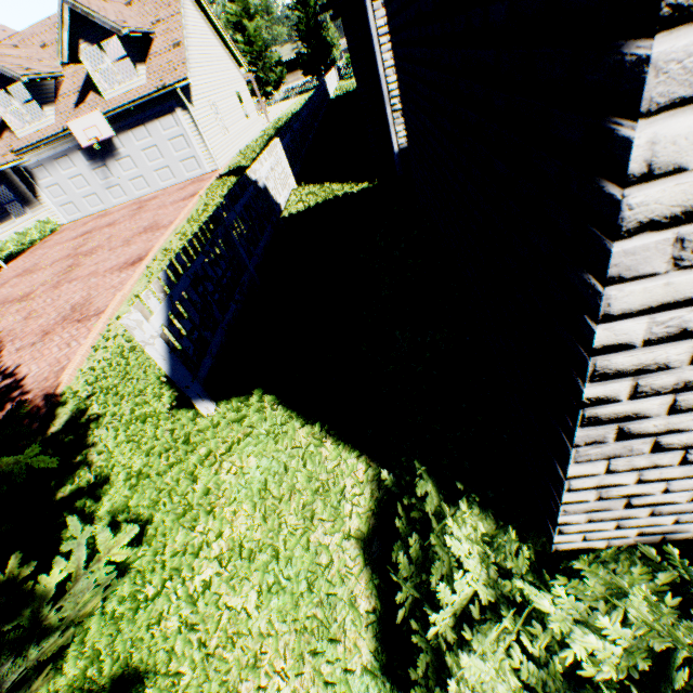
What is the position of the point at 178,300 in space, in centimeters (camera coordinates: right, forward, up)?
(-191, 393, 52)

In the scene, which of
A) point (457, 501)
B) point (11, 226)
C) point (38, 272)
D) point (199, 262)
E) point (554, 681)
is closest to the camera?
point (554, 681)

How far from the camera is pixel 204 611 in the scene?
2.80 metres

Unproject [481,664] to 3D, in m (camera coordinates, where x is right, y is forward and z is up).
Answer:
(0.68, 1.74, -1.59)

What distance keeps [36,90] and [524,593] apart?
23.6 meters

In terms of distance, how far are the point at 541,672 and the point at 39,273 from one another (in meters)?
16.6

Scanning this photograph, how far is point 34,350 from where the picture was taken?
7.97 metres

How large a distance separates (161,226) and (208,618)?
40.5 feet

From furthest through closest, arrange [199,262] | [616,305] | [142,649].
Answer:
[199,262] > [142,649] > [616,305]

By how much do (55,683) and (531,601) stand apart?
3856 millimetres

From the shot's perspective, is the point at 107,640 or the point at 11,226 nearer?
the point at 107,640

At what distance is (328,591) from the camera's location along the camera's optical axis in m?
2.62

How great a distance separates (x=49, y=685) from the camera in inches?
117

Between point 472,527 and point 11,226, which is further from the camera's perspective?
point 11,226

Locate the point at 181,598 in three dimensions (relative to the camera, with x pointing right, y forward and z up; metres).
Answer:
(-1.39, 2.91, -2.11)

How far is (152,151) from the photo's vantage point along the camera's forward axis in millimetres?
16391

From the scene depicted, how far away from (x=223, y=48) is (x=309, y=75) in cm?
3208

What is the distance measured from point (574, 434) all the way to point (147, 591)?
3.66 meters

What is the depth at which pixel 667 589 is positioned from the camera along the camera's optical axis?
1678 millimetres

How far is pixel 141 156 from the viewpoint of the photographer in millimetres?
16547

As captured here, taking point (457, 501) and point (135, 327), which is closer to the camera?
point (457, 501)

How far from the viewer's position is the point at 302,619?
260 cm

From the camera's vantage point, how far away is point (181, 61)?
14547 mm
